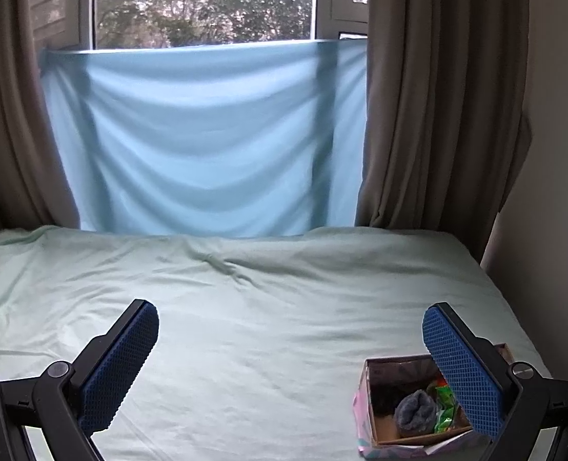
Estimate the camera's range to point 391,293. roughly 760 mm
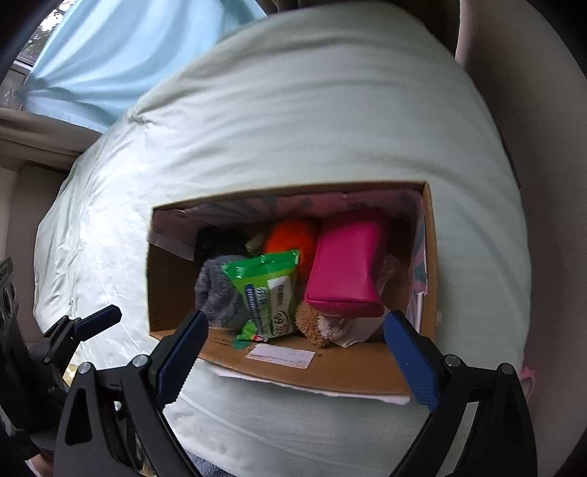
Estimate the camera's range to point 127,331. roughly 364 mm
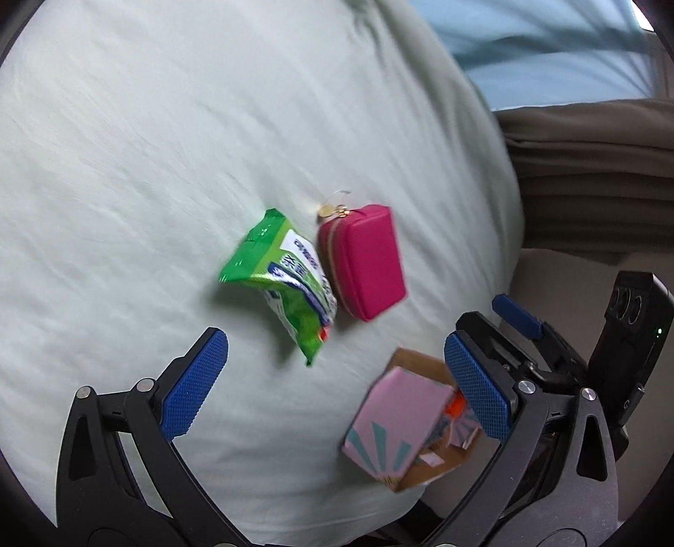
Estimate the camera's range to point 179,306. roughly 155 mm
